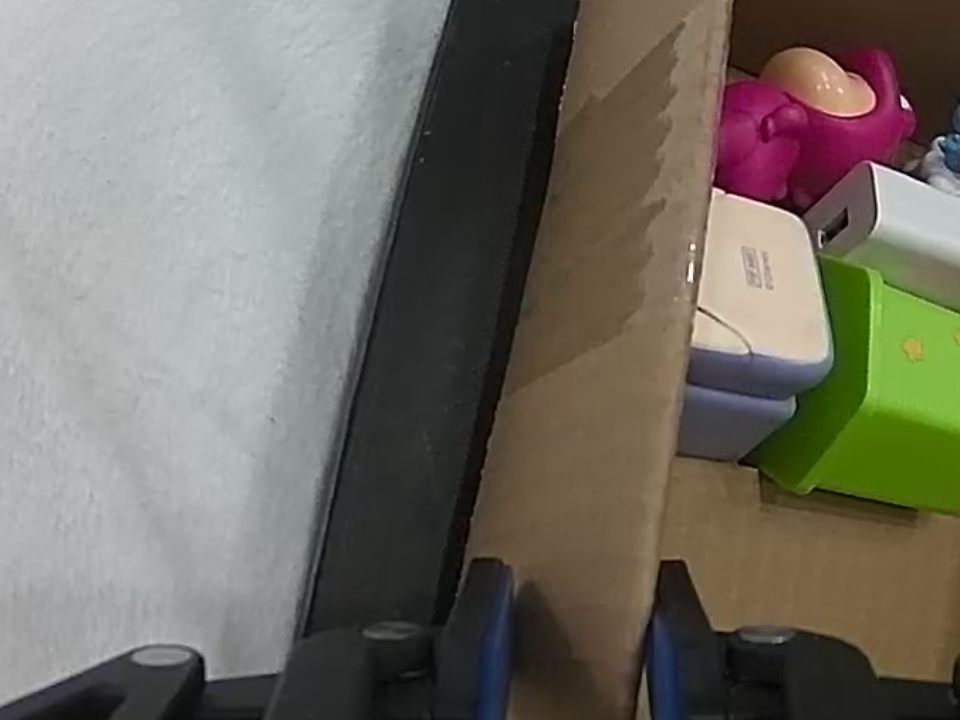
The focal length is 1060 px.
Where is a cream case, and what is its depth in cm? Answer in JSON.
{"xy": [757, 294], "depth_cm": 20.9}
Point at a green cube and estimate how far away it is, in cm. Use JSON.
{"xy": [893, 409], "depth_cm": 21.5}
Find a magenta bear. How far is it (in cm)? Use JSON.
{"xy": [790, 120], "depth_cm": 24.3}
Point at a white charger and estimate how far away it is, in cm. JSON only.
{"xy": [922, 237], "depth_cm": 23.6}
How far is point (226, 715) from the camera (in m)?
0.090
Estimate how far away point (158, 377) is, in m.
0.213
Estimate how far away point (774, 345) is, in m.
0.204
